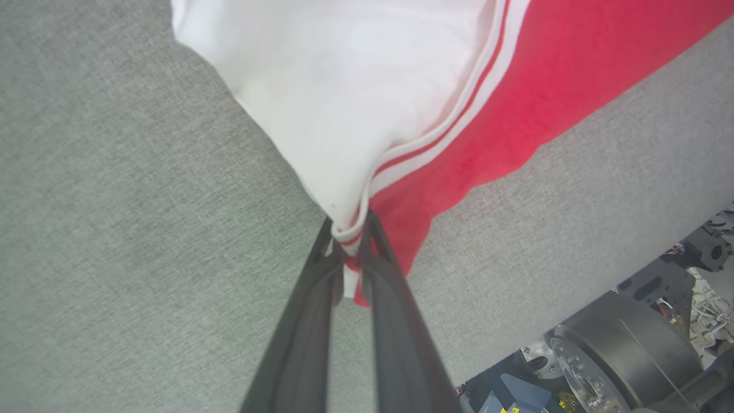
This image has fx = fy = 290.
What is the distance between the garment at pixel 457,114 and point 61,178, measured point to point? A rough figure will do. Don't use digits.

eighteen centimetres

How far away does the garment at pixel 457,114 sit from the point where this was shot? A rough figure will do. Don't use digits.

twelve centimetres

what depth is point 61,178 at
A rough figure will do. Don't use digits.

twelve centimetres

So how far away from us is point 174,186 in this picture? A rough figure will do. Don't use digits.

thirteen centimetres

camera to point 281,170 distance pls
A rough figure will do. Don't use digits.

thirteen centimetres

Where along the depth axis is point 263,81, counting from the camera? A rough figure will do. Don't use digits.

twelve centimetres

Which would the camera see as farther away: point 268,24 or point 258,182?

point 258,182

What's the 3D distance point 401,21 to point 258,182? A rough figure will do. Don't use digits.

nine centimetres

